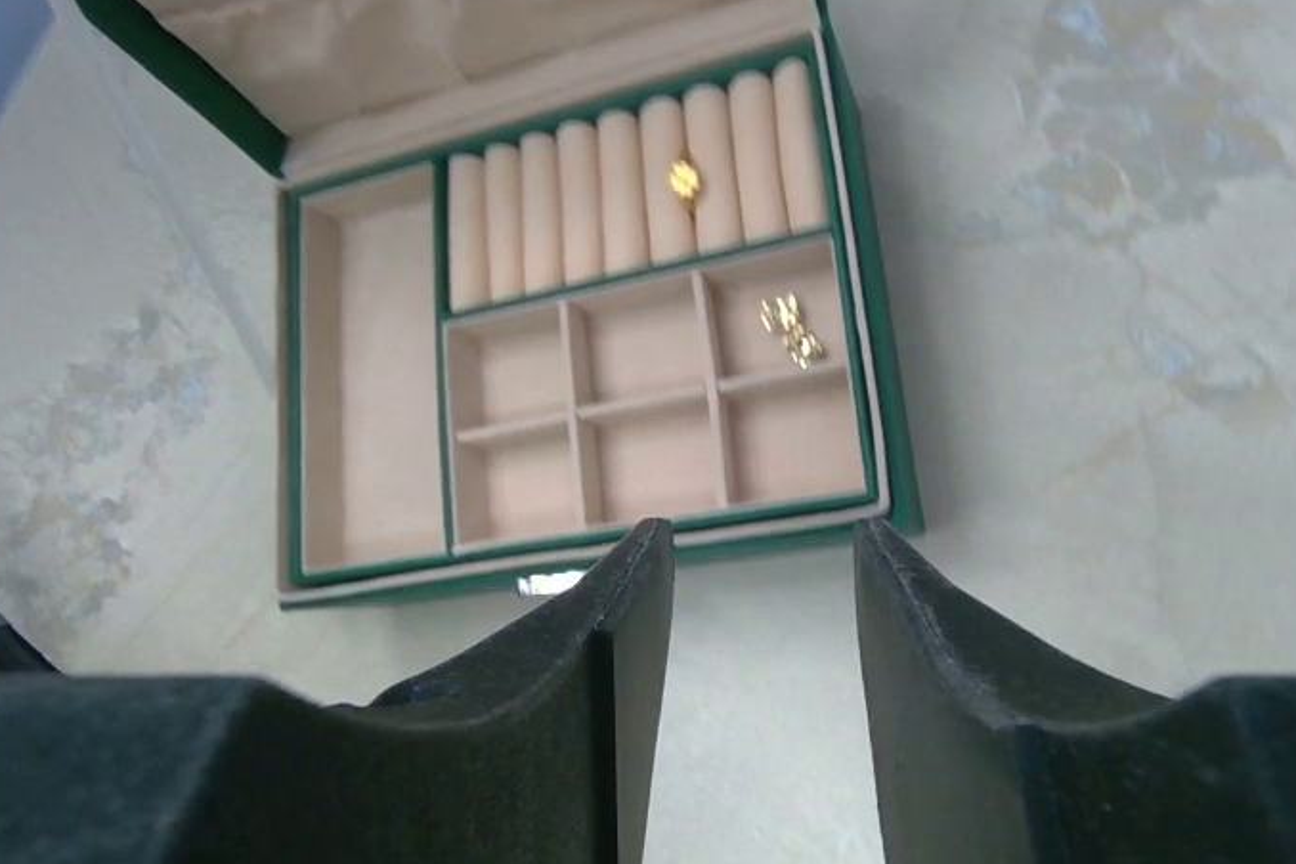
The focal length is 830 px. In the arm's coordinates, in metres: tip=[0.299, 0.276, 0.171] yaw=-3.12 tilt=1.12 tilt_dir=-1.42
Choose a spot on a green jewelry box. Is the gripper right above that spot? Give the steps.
Green jewelry box: pixel (589, 350)
Where the gripper would land: (889, 579)
Offset right in the picture: about -0.096 m
Offset up in the picture: about 0.080 m
Picture right, in the arm's axes = (cos(yaw), sin(yaw)) = (cos(-3.12), sin(-3.12)) = (-1.000, -0.022)
Picture up, in the arm's axes = (-sin(yaw), cos(yaw)) = (0.022, -1.000)
Move = offset right * picture right + offset up * picture up = -0.096 * (-1.000, -0.022) + 0.080 * (0.022, -1.000) = (0.098, -0.078) m
Goal = tip + move = (0.299, 0.276) + (0.098, -0.078) = (0.397, 0.198) m
Length of the move = sqrt(0.098^2 + (-0.078)^2) = 0.125 m
Lined up (within 0.02 m)? 0.125 >= 0.02, so no
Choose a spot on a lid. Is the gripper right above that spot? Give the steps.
Lid: pixel (297, 54)
Where the gripper would land: (889, 579)
Offset right in the picture: about -0.189 m
Offset up in the picture: about 0.183 m
Picture right, in the arm's axes = (cos(yaw), sin(yaw)) = (cos(-3.12), sin(-3.12)) = (-1.000, -0.022)
Picture up, in the arm's axes = (-sin(yaw), cos(yaw)) = (0.022, -1.000)
Move = offset right * picture right + offset up * picture up = -0.189 * (-1.000, -0.022) + 0.183 * (0.022, -1.000) = (0.193, -0.179) m
Goal = tip + move = (0.299, 0.276) + (0.193, -0.179) = (0.492, 0.097) m
Length of the move = sqrt(0.193^2 + (-0.179)^2) = 0.263 m
Lined up (within 0.02 m)? 0.263 >= 0.02, so no
